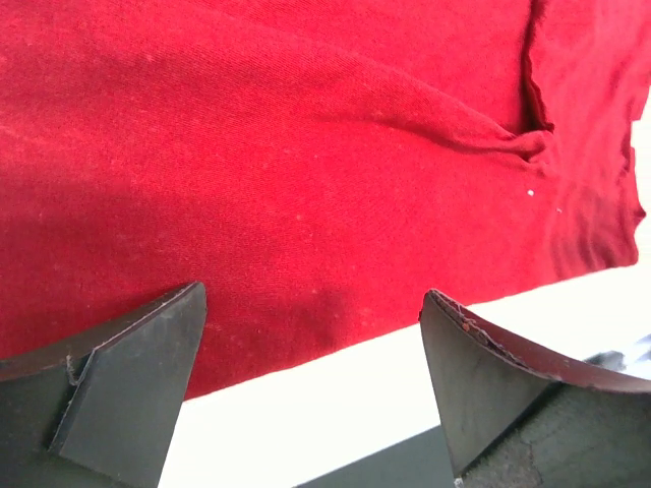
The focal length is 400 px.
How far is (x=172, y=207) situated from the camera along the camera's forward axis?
135 millimetres

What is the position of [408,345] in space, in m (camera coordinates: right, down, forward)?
(0.050, 0.057, 0.235)

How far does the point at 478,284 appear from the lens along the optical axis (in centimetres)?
25.7

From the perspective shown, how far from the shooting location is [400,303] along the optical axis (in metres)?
0.215

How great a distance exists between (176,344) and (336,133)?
109mm

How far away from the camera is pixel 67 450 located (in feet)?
0.238

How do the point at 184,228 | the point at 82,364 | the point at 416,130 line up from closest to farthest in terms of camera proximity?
the point at 82,364 → the point at 184,228 → the point at 416,130

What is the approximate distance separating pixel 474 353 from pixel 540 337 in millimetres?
299

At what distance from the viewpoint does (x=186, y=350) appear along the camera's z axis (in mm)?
132

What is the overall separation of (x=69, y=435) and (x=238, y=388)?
0.100 metres

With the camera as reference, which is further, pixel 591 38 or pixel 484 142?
pixel 591 38

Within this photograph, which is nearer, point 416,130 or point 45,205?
point 45,205

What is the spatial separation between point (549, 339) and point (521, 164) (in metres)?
0.180

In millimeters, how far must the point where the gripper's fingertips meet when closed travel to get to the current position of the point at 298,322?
32

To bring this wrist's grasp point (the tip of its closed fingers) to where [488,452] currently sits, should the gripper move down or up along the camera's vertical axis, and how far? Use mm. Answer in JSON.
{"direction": "down", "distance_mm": 27}

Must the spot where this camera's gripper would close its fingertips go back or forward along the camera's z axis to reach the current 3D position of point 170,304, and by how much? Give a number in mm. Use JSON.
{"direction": "back", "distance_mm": 30}

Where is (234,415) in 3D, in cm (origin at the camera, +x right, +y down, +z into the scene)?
(-3.8, 7.1, 16.9)

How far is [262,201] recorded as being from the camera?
158 millimetres

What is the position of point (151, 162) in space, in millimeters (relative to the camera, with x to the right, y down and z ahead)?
(-56, -28, 130)

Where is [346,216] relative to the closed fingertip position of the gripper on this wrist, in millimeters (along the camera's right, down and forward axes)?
(16, -32, 36)

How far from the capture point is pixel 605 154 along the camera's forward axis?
1.156ft

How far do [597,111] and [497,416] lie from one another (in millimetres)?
355

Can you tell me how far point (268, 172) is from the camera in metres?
0.159

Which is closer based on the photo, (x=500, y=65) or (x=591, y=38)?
(x=500, y=65)

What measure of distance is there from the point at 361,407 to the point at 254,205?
0.429 ft

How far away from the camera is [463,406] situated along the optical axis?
0.100 m

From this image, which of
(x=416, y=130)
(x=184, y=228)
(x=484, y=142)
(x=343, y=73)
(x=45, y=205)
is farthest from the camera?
(x=484, y=142)
